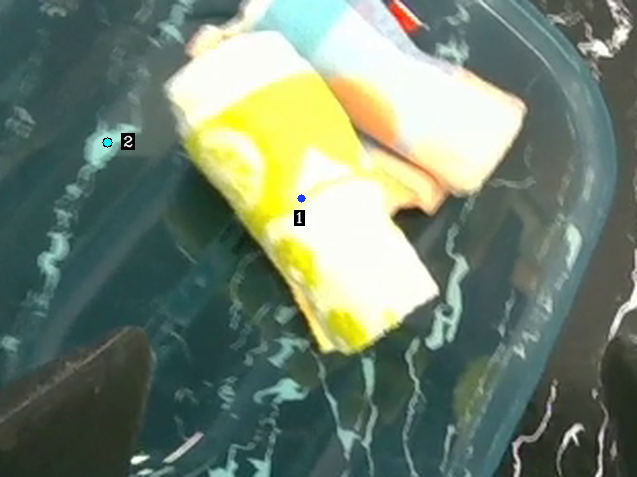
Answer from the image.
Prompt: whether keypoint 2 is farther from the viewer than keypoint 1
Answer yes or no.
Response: Yes

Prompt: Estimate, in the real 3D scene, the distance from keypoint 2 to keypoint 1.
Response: Roughly 10.7 centimeters

